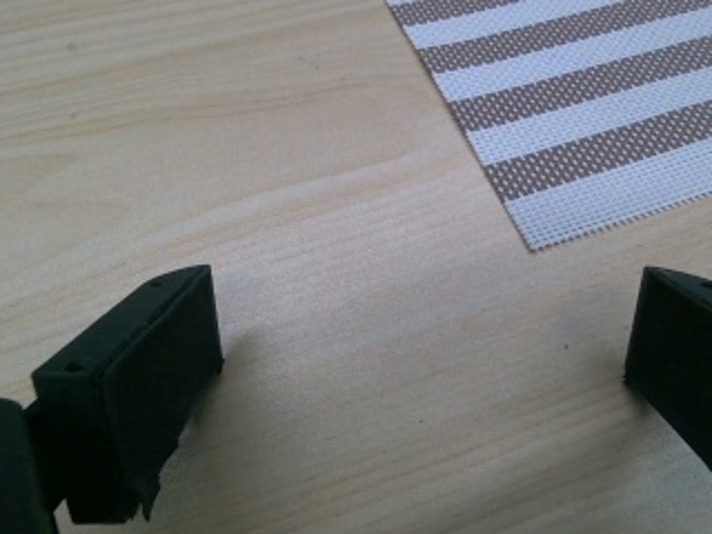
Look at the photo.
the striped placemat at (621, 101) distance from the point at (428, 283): 7.8 cm
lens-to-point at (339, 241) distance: 11.2 cm
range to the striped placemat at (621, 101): 12.8 cm
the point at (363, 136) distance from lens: 12.7 cm
